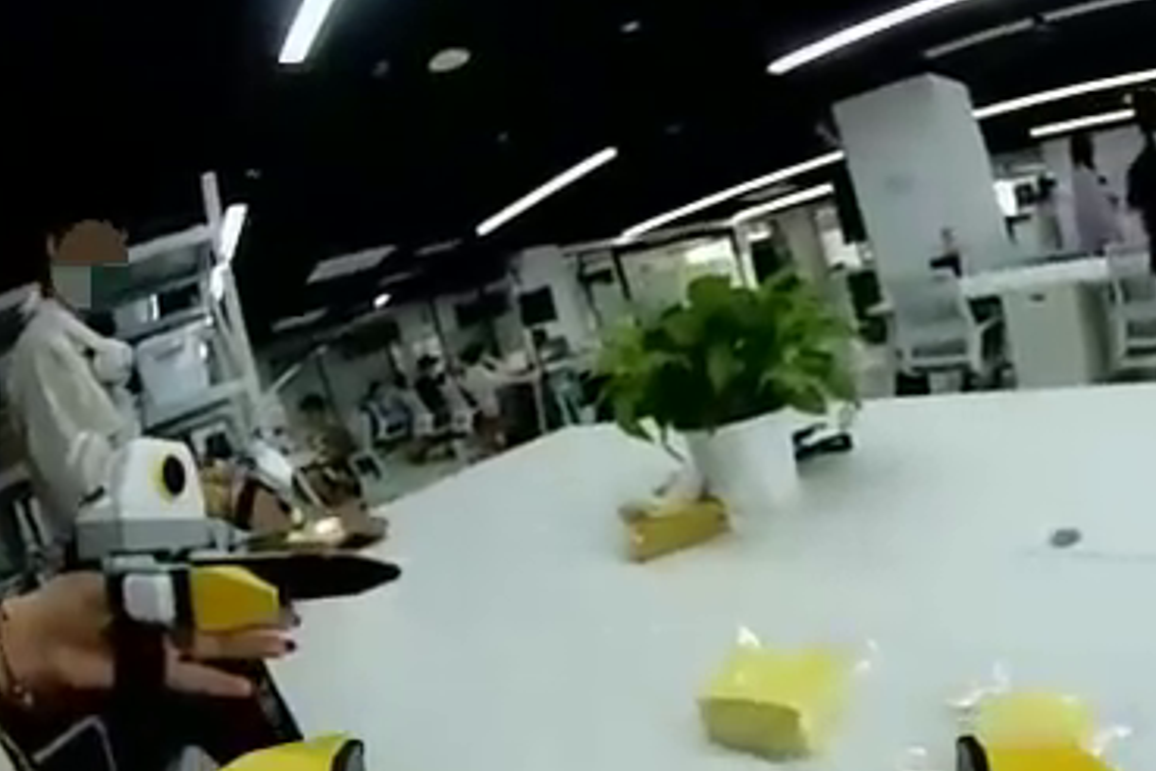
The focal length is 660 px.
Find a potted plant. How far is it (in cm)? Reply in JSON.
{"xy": [728, 358], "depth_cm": 79.4}
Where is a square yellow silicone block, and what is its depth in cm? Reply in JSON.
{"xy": [769, 703], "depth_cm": 41.9}
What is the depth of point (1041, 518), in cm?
62.0
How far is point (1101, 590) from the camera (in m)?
0.459
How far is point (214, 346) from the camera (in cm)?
203.2
